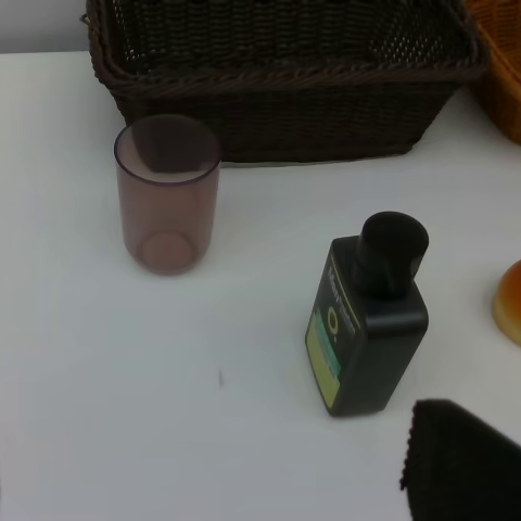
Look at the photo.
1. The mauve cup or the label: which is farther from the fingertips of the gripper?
the mauve cup
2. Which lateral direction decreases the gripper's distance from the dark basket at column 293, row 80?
right
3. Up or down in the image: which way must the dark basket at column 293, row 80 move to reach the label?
down
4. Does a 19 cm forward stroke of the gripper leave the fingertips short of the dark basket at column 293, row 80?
yep
